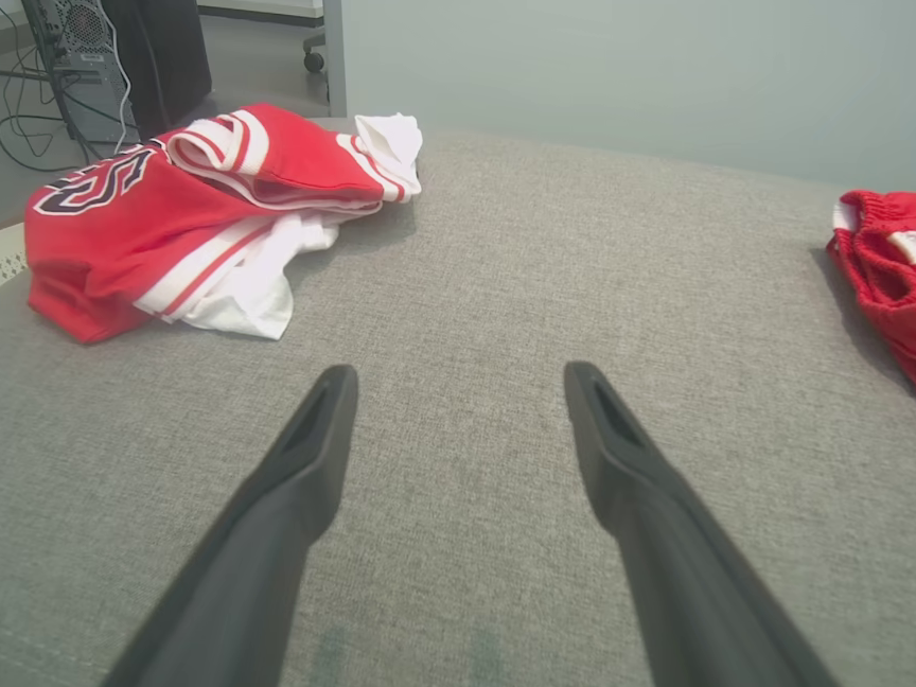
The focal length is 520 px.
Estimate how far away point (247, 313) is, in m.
0.23
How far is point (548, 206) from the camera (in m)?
0.34
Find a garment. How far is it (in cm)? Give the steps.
Pixel: (170, 229)
Edges: (25, 227), (345, 219)
Size in pixels = sqrt((345 - 25)^2 + (227 - 219)^2) = 320 px
Actual size ≈ 15.5 cm
Distance from the camera = focal length * actual size / size in pixels = 520 * 15.5 / 320 = 25.2 cm
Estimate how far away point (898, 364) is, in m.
0.24
